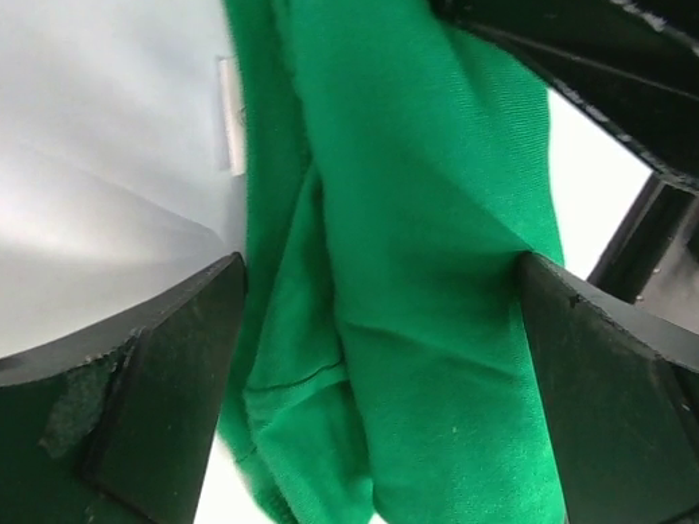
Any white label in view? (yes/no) Yes.
